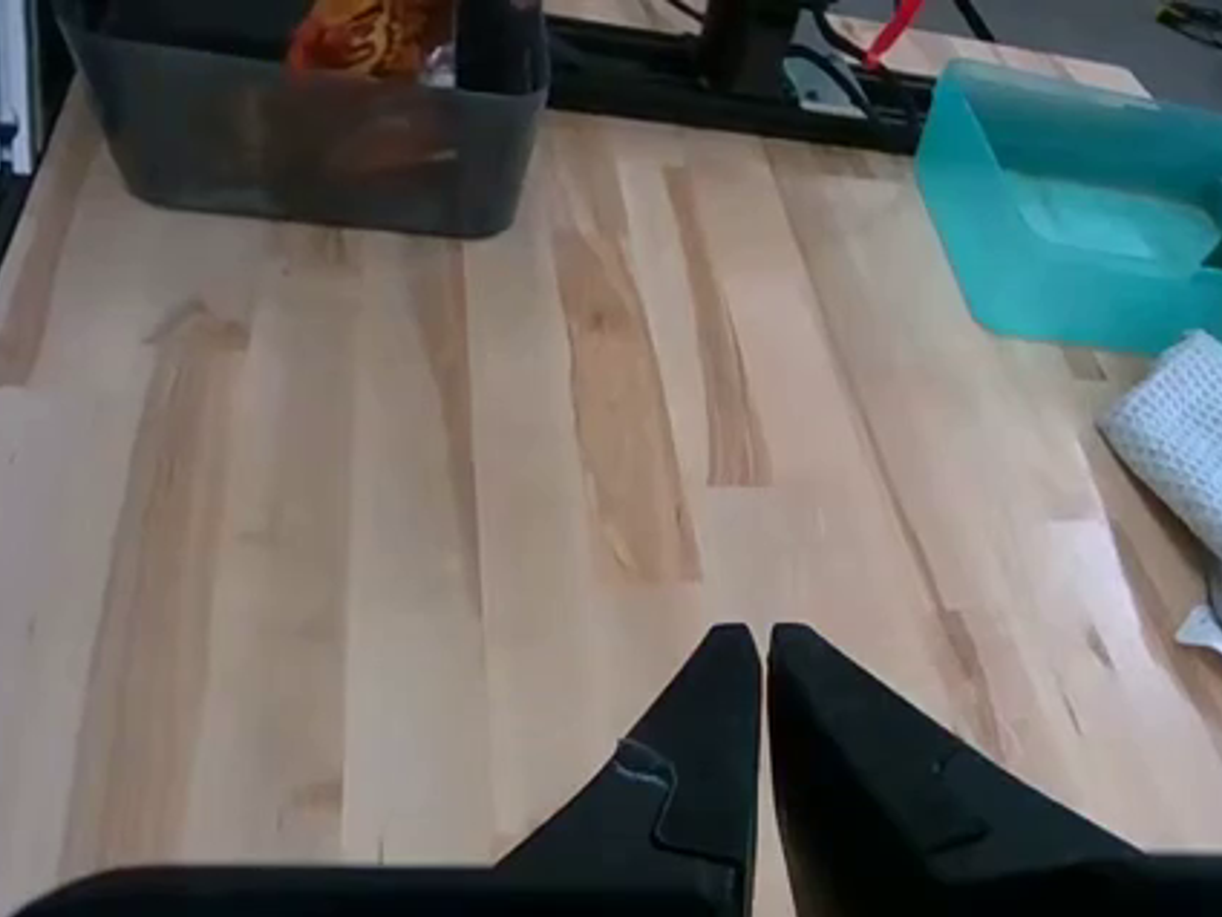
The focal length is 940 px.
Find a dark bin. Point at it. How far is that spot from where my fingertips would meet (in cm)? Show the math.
Where the fingertips would meet: pixel (784, 673), depth ≈ 10.9 cm
Dark bin: pixel (249, 139), depth ≈ 40.8 cm
Ahead = object depth - fingertip depth = 40.8 - 10.9 = 29.9 cm
Right of the fingertips ≈ -20.6 cm
Down from the fingertips ≈ -18.3 cm
Distance = √(ahead² + right² + down²) = √(29.9² + (-20.6)² + (-18.3)²) = 40.7 cm
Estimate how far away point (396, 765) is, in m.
0.302
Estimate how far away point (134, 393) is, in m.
0.363
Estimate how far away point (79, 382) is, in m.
0.360
